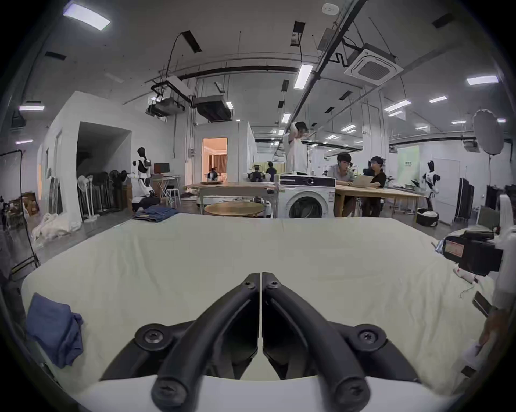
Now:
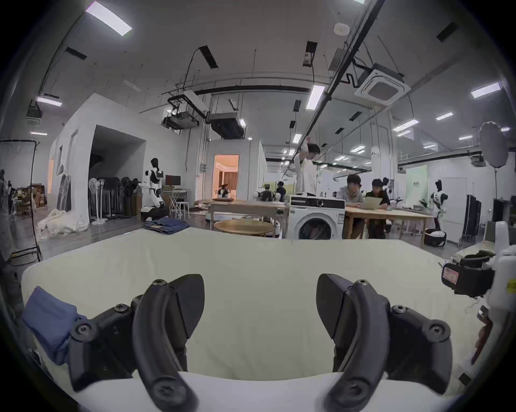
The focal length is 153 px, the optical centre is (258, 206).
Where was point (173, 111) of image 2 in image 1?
[158, 98]
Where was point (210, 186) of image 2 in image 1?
[200, 170]
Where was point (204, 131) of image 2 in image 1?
[190, 116]
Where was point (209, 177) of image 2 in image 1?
[198, 161]
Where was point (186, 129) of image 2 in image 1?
[172, 115]
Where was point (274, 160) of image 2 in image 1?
[263, 141]
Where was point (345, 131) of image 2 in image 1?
[335, 110]
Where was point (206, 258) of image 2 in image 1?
[196, 244]
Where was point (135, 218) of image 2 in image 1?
[127, 210]
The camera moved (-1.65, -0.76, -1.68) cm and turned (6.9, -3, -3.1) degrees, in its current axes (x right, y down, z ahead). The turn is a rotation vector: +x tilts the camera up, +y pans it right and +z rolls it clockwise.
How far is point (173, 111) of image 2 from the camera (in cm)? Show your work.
In image 1: (158, 98)
Lens distortion: too large to triangulate
Estimated depth ≈ 440.6 cm
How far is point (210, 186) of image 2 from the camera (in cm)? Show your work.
In image 1: (200, 170)
Lens distortion: small
Corrected for the turn = (200, 170) rotated by (-6.9, 3, 3.1) degrees = (212, 187)
Parallax in x = 212 − 210 = 2 px, too small to triangulate
Estimated depth ≈ 644.0 cm
